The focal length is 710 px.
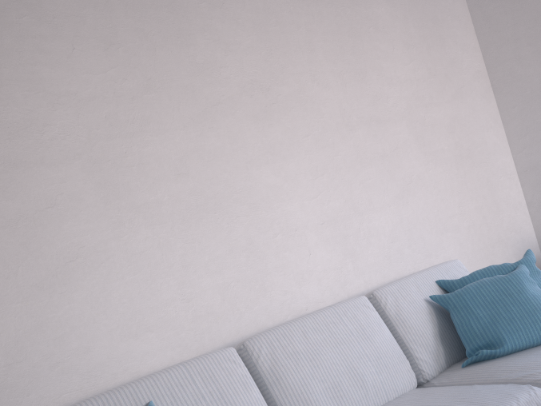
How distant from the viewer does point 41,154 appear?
84.9 inches

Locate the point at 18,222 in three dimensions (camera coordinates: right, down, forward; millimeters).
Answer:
(-731, 57, 2062)

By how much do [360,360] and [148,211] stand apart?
887mm

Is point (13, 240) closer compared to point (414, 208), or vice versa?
point (13, 240)

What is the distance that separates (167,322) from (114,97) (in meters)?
0.77

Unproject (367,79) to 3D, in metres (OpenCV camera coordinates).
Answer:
(0.45, -0.58, 3.32)

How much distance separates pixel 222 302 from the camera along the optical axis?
2.48 m

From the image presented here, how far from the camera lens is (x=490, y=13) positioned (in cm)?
411

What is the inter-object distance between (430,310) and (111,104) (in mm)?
1455

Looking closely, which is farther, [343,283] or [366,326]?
[343,283]

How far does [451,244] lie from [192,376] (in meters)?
1.81

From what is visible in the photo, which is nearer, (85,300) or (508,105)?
(85,300)

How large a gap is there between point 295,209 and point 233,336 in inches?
23.5

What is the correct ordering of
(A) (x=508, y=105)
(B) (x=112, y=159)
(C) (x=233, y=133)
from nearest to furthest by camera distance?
(B) (x=112, y=159) → (C) (x=233, y=133) → (A) (x=508, y=105)

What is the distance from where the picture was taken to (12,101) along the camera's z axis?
213 centimetres

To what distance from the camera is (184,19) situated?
2.66 m

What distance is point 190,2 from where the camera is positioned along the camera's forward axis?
106 inches

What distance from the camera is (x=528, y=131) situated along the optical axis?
4070mm

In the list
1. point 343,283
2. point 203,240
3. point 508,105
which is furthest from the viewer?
point 508,105

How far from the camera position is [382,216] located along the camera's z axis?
3167 millimetres

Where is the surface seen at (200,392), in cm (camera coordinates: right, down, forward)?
(-20, 55, 206)

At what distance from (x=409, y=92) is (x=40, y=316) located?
7.20ft

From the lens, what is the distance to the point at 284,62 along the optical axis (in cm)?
297
